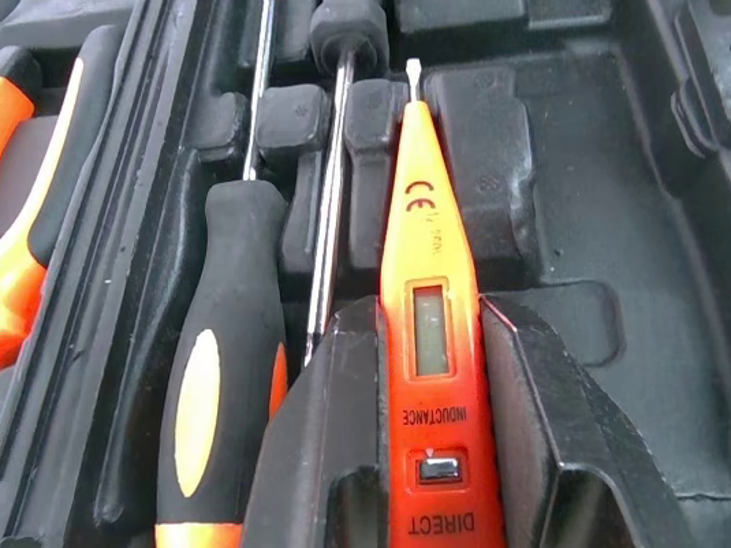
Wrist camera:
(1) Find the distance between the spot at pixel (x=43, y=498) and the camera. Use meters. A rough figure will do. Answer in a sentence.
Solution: The depth of the spot at pixel (x=43, y=498) is 0.10m.
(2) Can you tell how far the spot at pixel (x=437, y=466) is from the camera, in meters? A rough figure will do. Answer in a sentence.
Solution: From the lens, the spot at pixel (x=437, y=466) is about 0.08m away.
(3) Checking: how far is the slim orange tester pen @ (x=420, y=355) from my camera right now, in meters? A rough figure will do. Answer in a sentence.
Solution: The z-distance from the camera to the slim orange tester pen @ (x=420, y=355) is 0.08m.
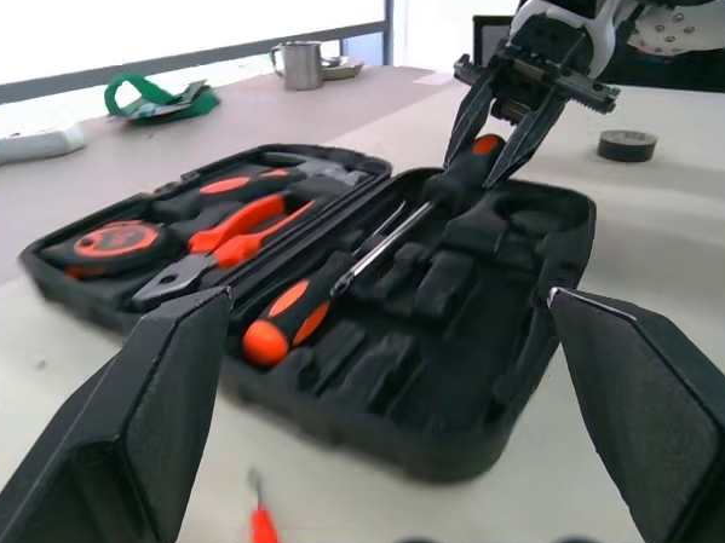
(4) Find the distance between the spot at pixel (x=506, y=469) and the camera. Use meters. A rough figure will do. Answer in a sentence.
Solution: The depth of the spot at pixel (x=506, y=469) is 0.17m.
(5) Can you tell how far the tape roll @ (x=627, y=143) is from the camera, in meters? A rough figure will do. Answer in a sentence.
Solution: From the lens, the tape roll @ (x=627, y=143) is about 0.45m away.
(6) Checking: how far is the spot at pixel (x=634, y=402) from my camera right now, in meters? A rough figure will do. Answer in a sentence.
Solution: The z-distance from the camera to the spot at pixel (x=634, y=402) is 0.07m.
